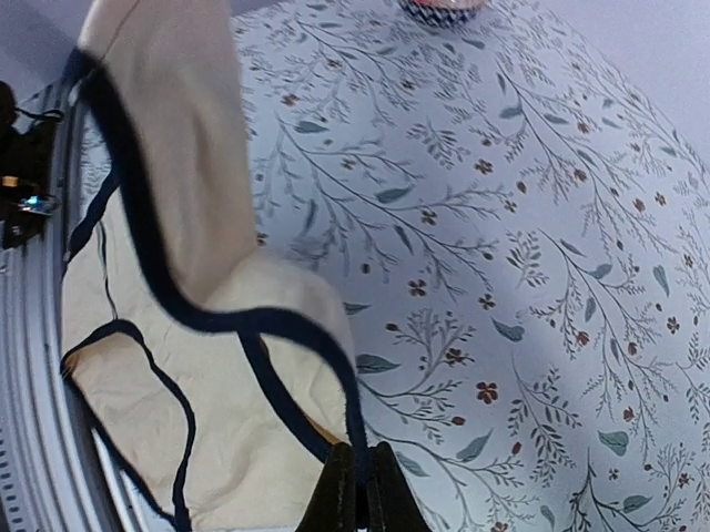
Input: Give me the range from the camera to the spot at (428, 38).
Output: 410 mm.
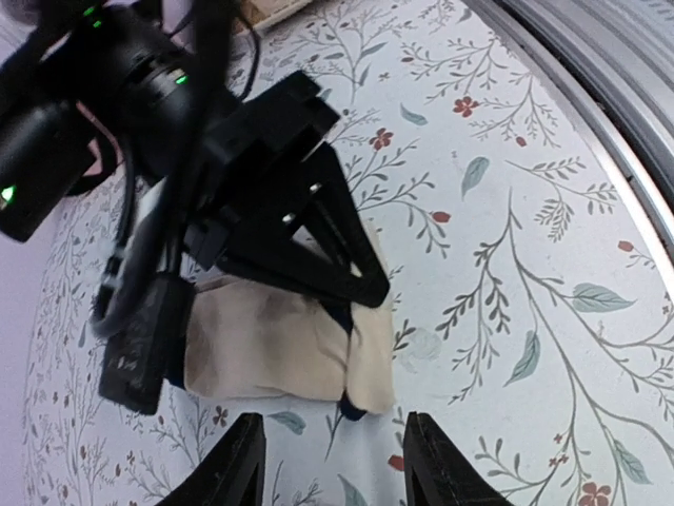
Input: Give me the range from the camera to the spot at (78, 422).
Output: 279 mm.
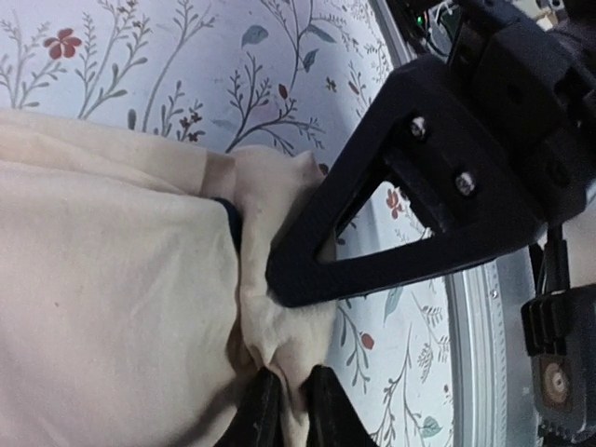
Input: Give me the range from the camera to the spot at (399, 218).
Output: 187 mm.
